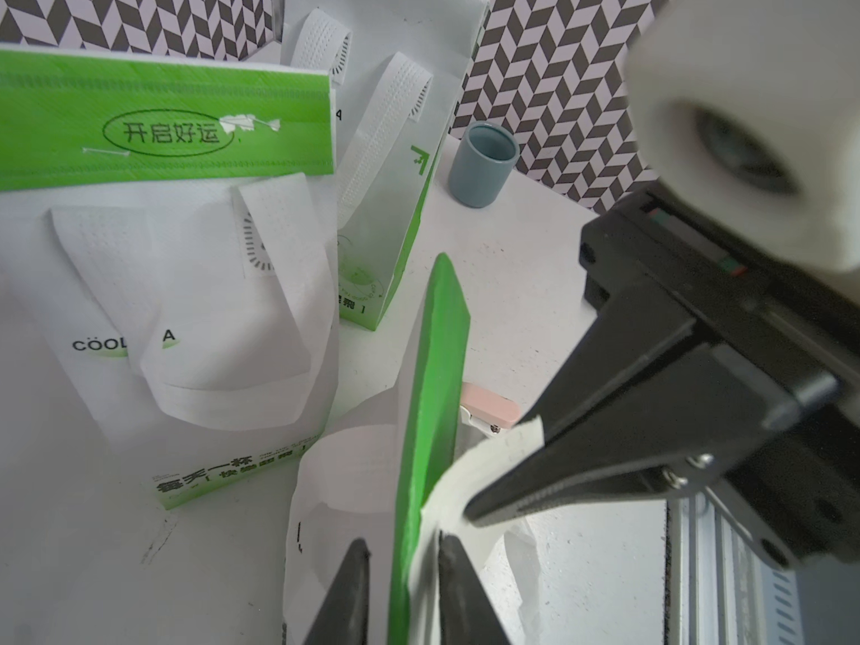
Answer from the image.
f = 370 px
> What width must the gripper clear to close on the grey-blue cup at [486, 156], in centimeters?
6.8 cm wide.
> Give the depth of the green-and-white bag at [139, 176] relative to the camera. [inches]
The depth is 4.7 in.
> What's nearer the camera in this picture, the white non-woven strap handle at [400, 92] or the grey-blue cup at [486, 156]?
Looks like the white non-woven strap handle.
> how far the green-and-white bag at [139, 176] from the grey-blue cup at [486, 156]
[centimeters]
Somewhere around 46.4 cm.
